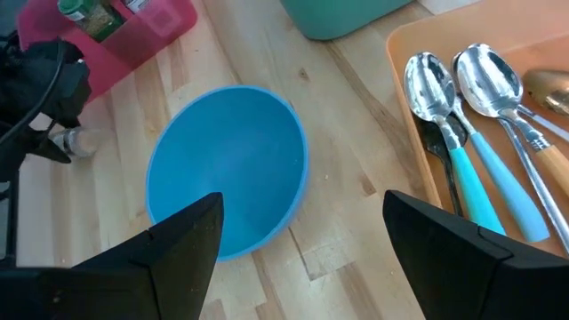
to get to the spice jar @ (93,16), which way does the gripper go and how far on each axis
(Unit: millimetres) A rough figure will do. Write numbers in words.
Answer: Left by two hundred forty-six millimetres, up by ninety-five millimetres and forward by three hundred millimetres.
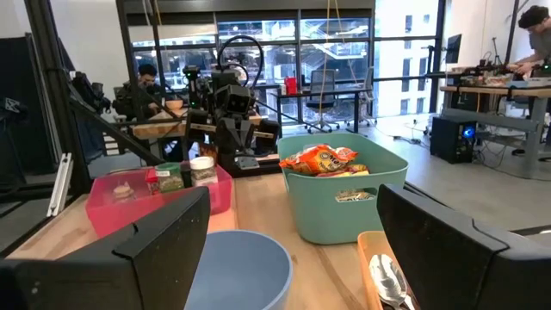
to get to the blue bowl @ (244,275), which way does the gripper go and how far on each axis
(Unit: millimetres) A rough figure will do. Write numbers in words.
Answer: Left by forty-seven millimetres, down by two hundred four millimetres and forward by one hundred seventy-two millimetres.
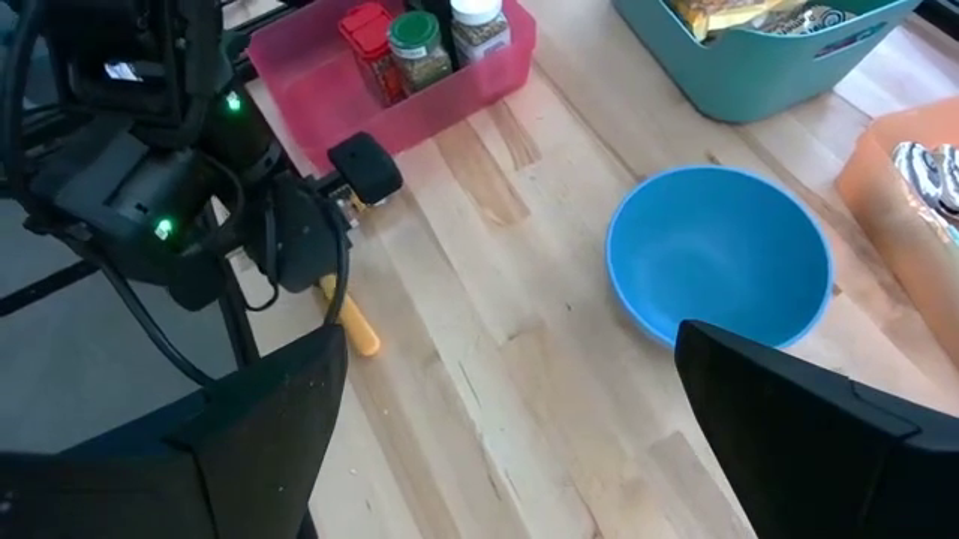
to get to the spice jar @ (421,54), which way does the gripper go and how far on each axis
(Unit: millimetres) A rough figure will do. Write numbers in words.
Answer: Left by fifty-eight millimetres, up by seventy-nine millimetres and forward by three hundred fifty-six millimetres.
